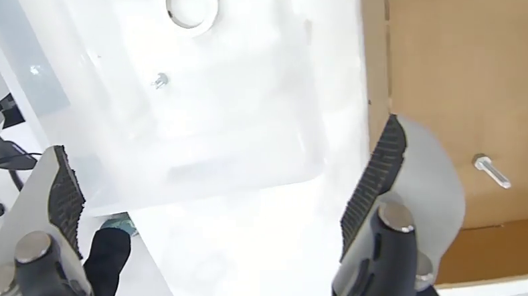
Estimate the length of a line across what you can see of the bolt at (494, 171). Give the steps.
Real size ≈ 3.7 cm
Edges: (473, 156), (510, 183)
Size in pixels = √((510 − 473)² + (183 − 156)²) = 46 px
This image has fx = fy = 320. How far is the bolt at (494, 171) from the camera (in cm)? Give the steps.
Distance from the camera = focal length × real size / size in pixels = 320 × 3.7 / 46 = 25.7 cm
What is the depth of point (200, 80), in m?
0.299
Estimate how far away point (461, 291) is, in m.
0.360
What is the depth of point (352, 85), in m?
0.282
